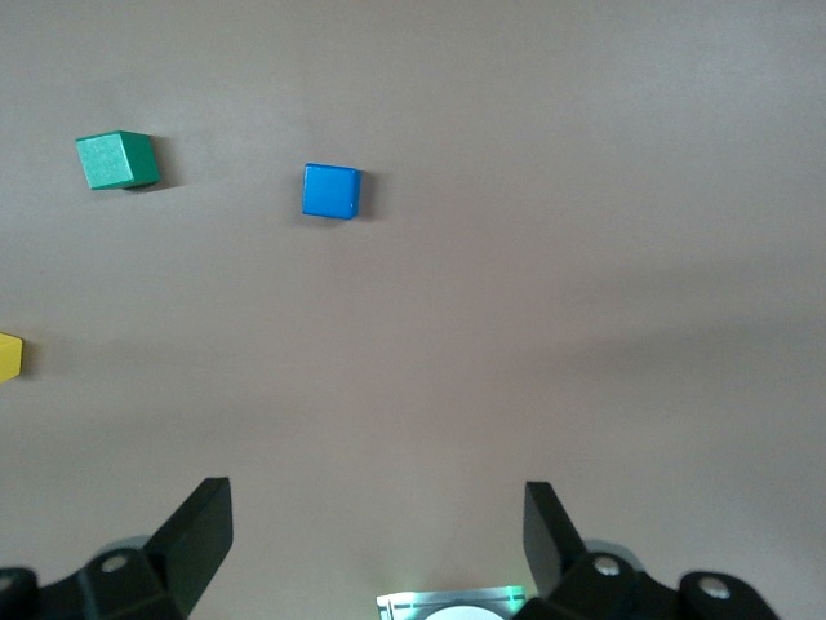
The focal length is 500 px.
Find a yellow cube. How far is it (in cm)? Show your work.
Location: (9, 345)
Endpoints: (11, 336), (11, 377)
Size in the image = 377 - 336 = 41 px
Real size ~ 5.0 cm
Depth = focal length * real size / size in the image = 500 * 5.0 / 41 = 61.0 cm
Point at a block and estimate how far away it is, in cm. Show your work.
Location: (116, 158)
Endpoints: (112, 131), (123, 187)
Size in the image = sqrt((123 - 112)**2 + (187 - 131)**2) = 57 px
Real size ~ 5.3 cm
Depth = focal length * real size / size in the image = 500 * 5.3 / 57 = 46.5 cm
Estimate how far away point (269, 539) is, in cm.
64.9
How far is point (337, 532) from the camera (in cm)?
64.2
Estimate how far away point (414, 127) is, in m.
0.515
